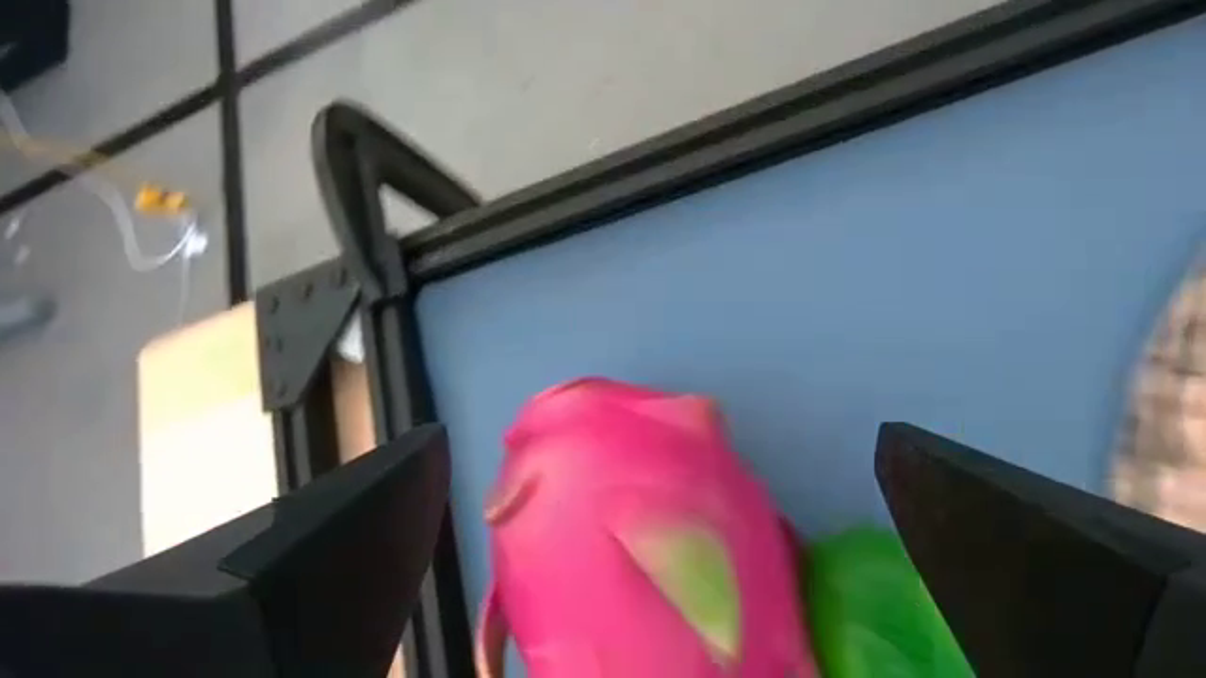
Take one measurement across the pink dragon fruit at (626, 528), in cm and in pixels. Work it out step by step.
Physical span ≈ 8.0 cm
Edge pixels: (492, 528), (781, 528)
Apparent span = 781 - 492 = 289 px
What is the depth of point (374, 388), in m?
0.26
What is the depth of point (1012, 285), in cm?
20.5
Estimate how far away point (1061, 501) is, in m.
0.07
